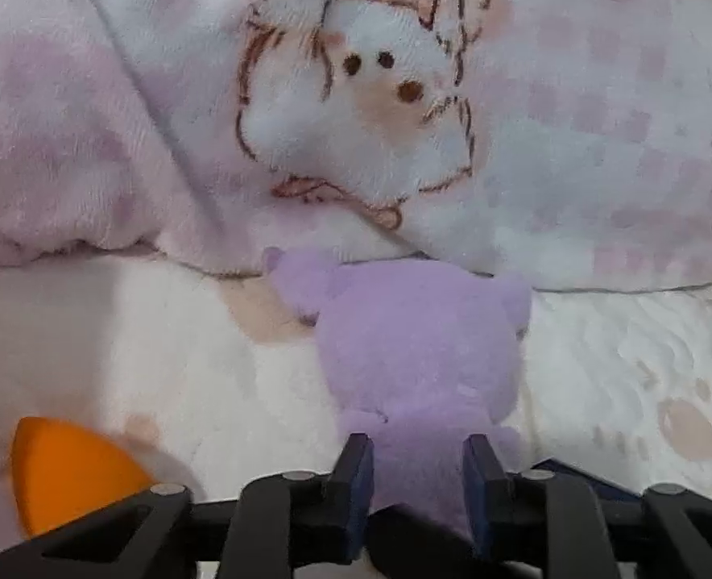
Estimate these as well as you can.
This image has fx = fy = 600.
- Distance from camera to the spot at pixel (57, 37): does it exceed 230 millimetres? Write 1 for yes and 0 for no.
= 0
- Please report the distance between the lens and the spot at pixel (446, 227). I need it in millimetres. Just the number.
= 232
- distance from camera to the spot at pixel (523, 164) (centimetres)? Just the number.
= 23.2
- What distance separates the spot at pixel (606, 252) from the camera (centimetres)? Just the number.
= 27.5
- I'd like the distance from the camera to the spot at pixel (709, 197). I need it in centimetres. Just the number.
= 27.0
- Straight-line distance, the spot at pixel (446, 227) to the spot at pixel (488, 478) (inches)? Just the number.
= 5.3
